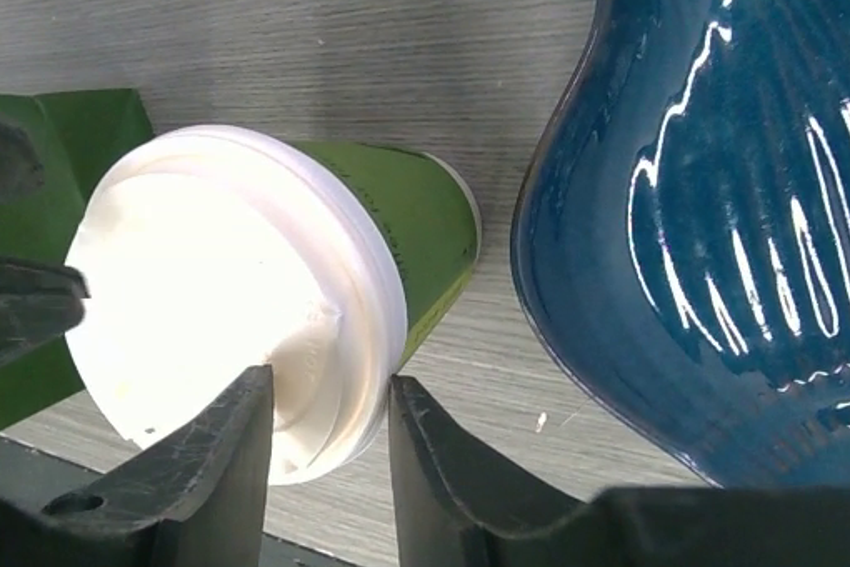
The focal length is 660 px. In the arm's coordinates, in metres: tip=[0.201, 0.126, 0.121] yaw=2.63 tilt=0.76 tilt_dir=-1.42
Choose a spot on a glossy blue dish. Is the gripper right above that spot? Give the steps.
Glossy blue dish: at (692, 229)
Spot straight below the gripper: (328, 389)
Offset right in the image ≈ 0.065 m
Offset up in the image ≈ 0.029 m
Image right, in the arm's axes = (cos(yaw), sin(yaw)) = (cos(2.63), sin(2.63)) = (-0.872, 0.490)
Image up, in the arm's axes = (-sin(yaw), cos(yaw)) = (-0.490, -0.872)
Move = offset right · image right + offset up · image up = 0.065 · (-0.872, 0.490) + 0.029 · (-0.490, -0.872) = (-0.071, 0.007) m
New position = tip + move = (0.201, 0.126) + (-0.071, 0.007) = (0.130, 0.133) m
Length of the move = √((-0.071)² + 0.007²) = 0.071 m
Lined up (within 0.02 m)? 0.071 ≥ 0.02, so no
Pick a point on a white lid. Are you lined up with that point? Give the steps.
White lid: at (229, 257)
Spot straight below the gripper: (328, 389)
Offset right in the image ≈ -0.017 m
Offset up in the image ≈ 0.031 m
Image right, in the arm's axes = (cos(yaw), sin(yaw)) = (cos(2.63), sin(2.63)) = (-0.872, 0.490)
Image up, in the arm's axes = (-sin(yaw), cos(yaw)) = (-0.490, -0.872)
Move = offset right · image right + offset up · image up = -0.017 · (-0.872, 0.490) + 0.031 · (-0.490, -0.872) = (0.000, -0.035) m
New position = tip + move = (0.201, 0.126) + (0.000, -0.035) = (0.201, 0.091) m
Length of the move = √(0.000² + (-0.035)²) = 0.035 m
Lined up (within 0.02 m)? 0.035 ≥ 0.02, so no
